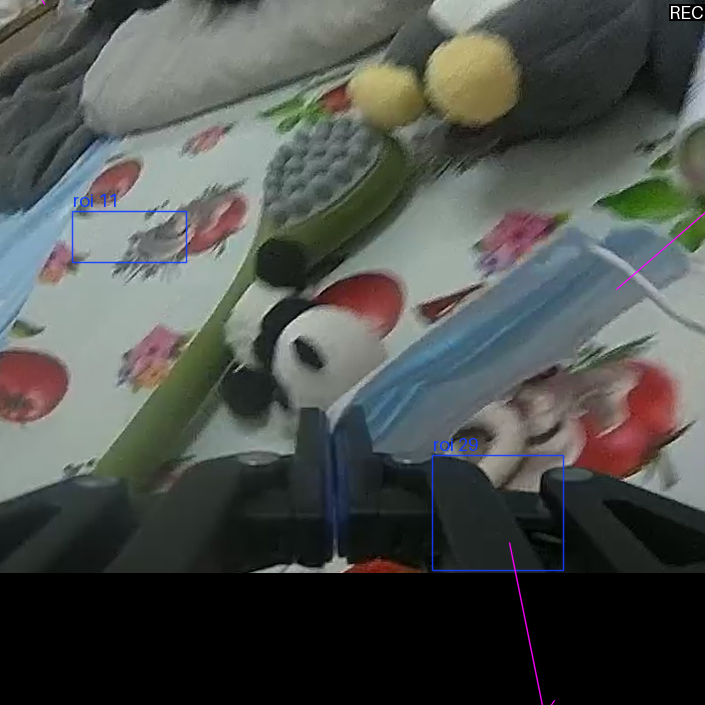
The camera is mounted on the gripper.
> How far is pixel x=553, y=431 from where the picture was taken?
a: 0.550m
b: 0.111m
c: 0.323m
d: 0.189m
c
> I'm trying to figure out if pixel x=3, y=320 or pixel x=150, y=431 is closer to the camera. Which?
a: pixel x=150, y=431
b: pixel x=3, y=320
a
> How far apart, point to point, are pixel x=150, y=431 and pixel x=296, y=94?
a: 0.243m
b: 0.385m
b
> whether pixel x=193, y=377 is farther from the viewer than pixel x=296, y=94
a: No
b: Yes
a
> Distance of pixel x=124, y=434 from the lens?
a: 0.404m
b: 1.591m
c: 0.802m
a
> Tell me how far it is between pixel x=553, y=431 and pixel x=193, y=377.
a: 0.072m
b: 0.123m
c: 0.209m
c
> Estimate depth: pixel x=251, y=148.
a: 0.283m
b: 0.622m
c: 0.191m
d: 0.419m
b
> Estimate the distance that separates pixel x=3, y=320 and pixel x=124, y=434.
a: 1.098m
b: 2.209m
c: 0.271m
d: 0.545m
c
